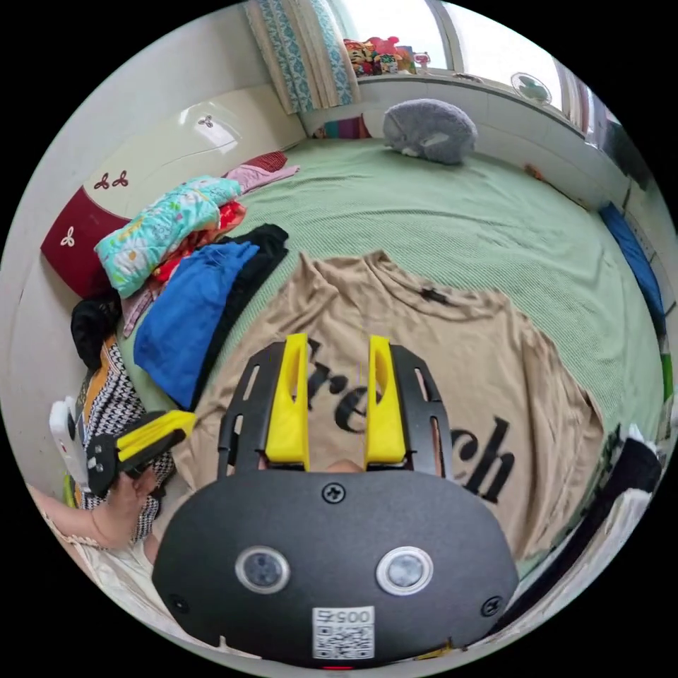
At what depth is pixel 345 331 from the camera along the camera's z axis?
264mm

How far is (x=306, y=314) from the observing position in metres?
0.275

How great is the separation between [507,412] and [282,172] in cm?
103.7

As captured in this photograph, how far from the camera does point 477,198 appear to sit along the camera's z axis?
0.376m

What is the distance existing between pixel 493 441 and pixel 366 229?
15.59 inches

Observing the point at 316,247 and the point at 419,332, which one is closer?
the point at 419,332

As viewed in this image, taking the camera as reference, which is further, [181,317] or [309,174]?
[309,174]

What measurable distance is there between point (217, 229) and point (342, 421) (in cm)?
64.8

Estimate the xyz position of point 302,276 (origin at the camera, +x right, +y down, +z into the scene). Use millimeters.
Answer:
(-60, -102, 290)

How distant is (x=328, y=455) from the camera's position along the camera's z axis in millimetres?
205

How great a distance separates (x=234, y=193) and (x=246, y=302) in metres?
0.554

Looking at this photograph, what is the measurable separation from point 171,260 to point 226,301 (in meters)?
0.392

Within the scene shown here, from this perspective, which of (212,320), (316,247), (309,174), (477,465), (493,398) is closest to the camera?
(477,465)

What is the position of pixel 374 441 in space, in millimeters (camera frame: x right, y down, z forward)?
(12, 34, 64)

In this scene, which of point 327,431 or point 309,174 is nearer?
point 327,431

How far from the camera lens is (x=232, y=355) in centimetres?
27.9

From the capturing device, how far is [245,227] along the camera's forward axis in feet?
1.574

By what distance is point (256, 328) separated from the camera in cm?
28.4

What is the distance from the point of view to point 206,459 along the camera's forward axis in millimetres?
230

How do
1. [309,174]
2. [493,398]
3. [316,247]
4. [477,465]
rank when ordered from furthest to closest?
[309,174]
[316,247]
[493,398]
[477,465]

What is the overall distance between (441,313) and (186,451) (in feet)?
1.529

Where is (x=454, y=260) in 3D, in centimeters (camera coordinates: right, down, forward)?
(18.7, -13.6, 27.8)

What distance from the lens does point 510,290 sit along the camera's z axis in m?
0.235
